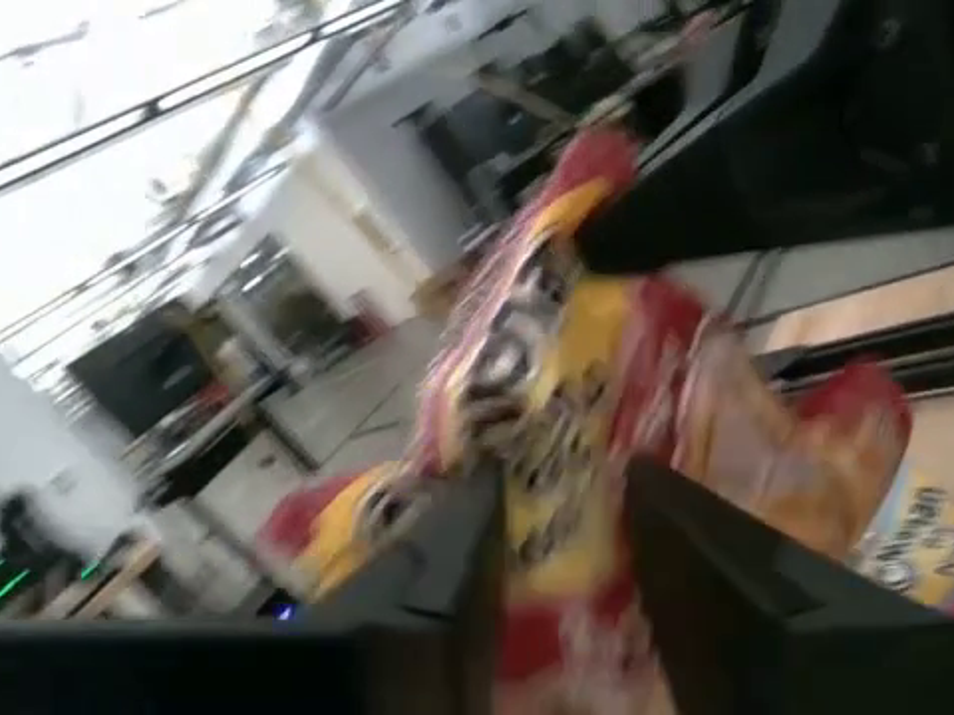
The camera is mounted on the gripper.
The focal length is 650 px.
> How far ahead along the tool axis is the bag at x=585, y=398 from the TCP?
about 1.4 cm
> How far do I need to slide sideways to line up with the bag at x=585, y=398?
0.6 cm right
